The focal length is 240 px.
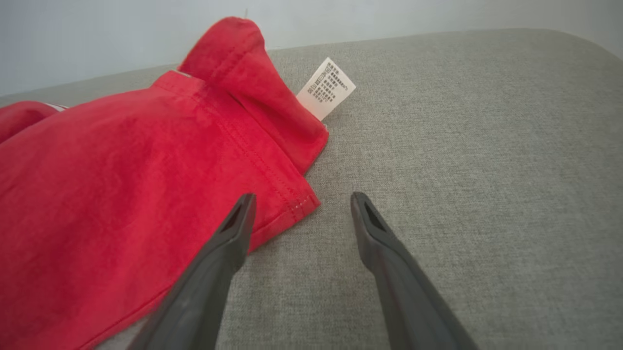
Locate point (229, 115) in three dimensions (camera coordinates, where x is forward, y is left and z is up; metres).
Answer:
(0.137, 0.048, 0.045)

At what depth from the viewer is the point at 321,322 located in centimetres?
10.0

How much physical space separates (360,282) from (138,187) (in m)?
0.122

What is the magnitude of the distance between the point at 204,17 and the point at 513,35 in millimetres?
432

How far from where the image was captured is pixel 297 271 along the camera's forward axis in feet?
0.368

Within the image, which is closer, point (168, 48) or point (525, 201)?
point (525, 201)

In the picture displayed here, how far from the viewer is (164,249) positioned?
116 mm

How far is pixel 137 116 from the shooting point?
12.9cm

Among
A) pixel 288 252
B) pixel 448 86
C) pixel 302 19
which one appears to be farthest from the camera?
pixel 302 19

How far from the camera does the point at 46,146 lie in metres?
0.114

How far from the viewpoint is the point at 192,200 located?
0.411ft

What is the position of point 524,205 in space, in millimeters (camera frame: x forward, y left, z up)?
(122, -112, -6)

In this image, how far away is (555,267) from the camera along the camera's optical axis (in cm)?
10.3

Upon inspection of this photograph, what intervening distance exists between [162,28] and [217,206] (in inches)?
17.12

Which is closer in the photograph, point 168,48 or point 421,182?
point 421,182

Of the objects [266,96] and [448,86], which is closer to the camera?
[266,96]

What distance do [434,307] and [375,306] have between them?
45mm

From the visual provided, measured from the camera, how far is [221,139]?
135mm

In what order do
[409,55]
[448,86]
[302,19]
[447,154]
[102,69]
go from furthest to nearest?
[102,69], [302,19], [409,55], [448,86], [447,154]

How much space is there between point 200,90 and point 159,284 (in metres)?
0.111

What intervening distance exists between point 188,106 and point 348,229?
0.118 m

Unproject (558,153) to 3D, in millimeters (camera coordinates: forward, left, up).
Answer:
(141, -152, 25)

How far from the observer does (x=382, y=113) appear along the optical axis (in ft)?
0.558
